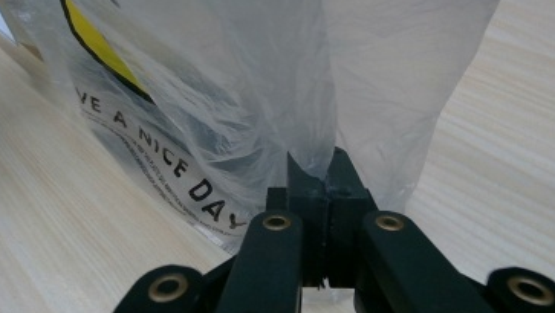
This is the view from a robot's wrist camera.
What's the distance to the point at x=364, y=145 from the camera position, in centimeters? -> Roughly 19.1 cm.
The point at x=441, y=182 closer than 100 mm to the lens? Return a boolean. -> False
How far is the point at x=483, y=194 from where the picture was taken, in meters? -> Roughly 0.208 m.
